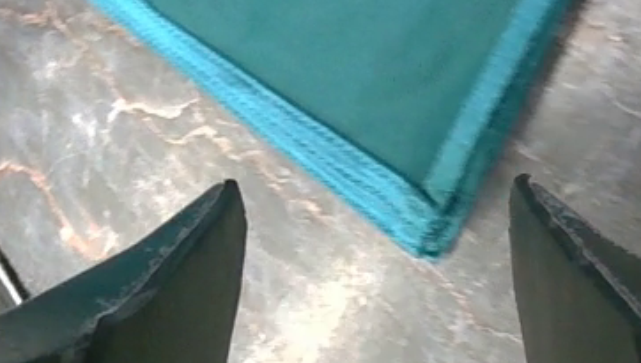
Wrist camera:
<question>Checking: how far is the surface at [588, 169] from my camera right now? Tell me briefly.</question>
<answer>The camera is 157 mm from the surface at [588, 169].</answer>
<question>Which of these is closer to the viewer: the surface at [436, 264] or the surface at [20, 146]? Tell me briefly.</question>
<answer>Should be the surface at [436, 264].</answer>
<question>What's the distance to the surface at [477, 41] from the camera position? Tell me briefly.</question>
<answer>Looks like 164 mm.</answer>
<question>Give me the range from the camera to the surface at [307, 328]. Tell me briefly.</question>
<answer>About 223 mm.</answer>
